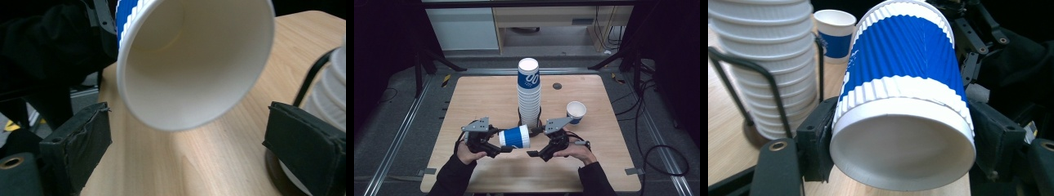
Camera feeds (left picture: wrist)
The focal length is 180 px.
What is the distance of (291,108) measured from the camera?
78 mm

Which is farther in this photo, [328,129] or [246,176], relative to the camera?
[246,176]

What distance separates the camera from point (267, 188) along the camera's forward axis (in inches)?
7.41

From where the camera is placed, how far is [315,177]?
0.066m

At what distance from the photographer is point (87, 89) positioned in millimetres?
1451

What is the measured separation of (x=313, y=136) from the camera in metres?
0.065

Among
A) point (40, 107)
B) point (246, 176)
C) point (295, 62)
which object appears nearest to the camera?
point (246, 176)

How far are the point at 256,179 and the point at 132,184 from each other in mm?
141

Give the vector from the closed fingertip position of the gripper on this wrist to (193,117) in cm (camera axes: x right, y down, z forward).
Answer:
(0.8, 0.9, 3.0)

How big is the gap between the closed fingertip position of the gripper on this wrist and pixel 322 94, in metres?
0.102

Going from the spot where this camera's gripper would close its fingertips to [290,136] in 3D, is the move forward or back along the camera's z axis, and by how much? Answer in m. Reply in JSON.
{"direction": "back", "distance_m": 0.037}

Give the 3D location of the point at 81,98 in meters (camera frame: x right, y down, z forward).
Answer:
(-0.734, 0.005, 1.418)

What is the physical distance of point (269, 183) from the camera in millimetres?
191

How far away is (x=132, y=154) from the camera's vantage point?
23.4cm

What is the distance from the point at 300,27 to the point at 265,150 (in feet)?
1.276

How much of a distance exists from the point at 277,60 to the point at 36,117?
128.6 cm

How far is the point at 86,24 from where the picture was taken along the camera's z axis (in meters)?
0.238

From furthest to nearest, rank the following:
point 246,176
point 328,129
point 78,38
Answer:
1. point 78,38
2. point 246,176
3. point 328,129

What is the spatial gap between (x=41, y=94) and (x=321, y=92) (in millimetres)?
469

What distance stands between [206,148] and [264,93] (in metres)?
0.141

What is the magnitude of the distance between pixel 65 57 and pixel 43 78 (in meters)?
0.070

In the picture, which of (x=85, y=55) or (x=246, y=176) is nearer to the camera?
(x=246, y=176)

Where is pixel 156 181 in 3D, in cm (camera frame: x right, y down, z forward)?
(-1.9, 9.8, 20.6)

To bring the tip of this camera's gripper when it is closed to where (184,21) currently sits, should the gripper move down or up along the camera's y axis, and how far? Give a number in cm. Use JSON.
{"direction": "up", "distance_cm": 7.7}

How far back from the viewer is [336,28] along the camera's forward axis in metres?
0.416

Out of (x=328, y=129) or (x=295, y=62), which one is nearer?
(x=328, y=129)

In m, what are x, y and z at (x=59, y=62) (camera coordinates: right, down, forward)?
(-0.176, -0.055, 0.276)
